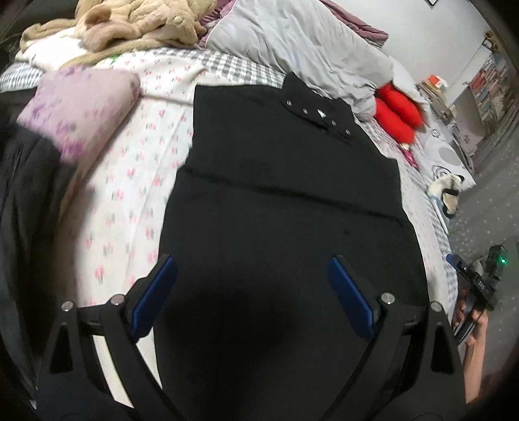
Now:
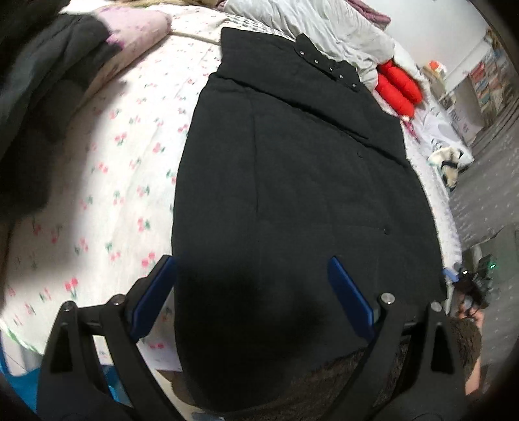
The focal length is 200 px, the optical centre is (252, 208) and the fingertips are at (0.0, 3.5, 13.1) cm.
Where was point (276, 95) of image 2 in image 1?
[251, 184]
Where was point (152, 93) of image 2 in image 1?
[119, 207]
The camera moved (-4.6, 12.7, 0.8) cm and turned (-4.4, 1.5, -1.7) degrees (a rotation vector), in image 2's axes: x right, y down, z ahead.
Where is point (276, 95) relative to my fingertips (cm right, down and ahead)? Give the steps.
In image 1: (251, 184)
Lens distortion: too large to triangulate
Depth by eye ≈ 27.3 cm
Right of the camera ≈ 3.6 cm
Down from the camera ≈ -17.6 cm
Offset = (right, down, depth) - fingertips = (3.6, -17.6, 27.3) - (0.0, 3.5, 13.1) = (3.6, -21.1, 14.2) cm
Between the fingers? no
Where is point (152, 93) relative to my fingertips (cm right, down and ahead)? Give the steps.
In image 1: (119, 207)
Lens distortion: too large to triangulate
Depth by eye ≈ 20.3 cm
Right of the camera ≈ -13.0 cm
Down from the camera ≈ -14.8 cm
Offset = (right, down, depth) - fingertips = (-13.0, -14.8, 20.3) - (0.0, 3.5, 13.1) = (-13.0, -18.3, 7.2) cm
Between the fingers? no
